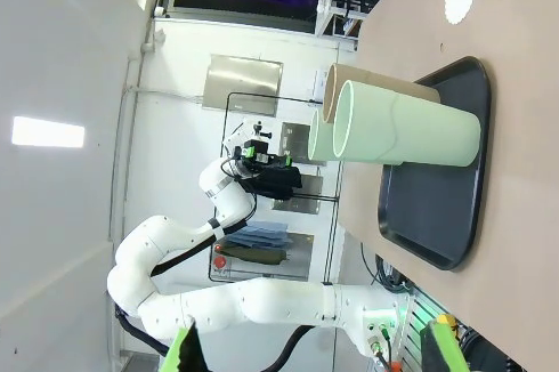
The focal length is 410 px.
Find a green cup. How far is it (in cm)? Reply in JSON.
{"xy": [412, 130], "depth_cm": 42.4}
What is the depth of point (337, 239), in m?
4.475
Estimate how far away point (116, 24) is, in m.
3.173
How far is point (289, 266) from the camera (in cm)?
441.2
